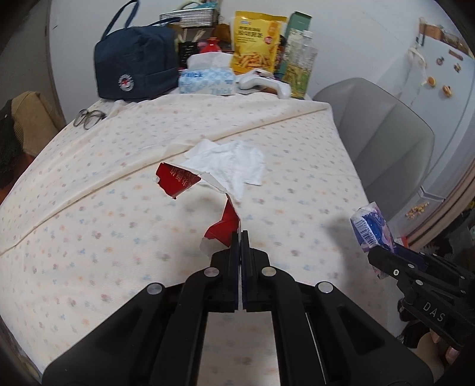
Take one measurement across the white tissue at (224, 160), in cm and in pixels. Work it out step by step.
Physical size ≈ 9.8 cm
Edges: (198, 143), (261, 183)
Size in pixels = sqrt((261 - 198)^2 + (183 - 143)^2) = 75 px
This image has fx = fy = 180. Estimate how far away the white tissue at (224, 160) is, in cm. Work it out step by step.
Distance from the camera = focal length * physical size / size in pixels = 180 * 9.8 / 75 = 23.5 cm
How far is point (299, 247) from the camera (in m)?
0.183
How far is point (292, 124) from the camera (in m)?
0.364
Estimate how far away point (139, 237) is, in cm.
16.6
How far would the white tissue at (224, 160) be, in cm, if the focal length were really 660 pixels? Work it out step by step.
Distance from the camera = focal length * physical size / size in pixels = 660 * 9.8 / 75 = 86.2 cm
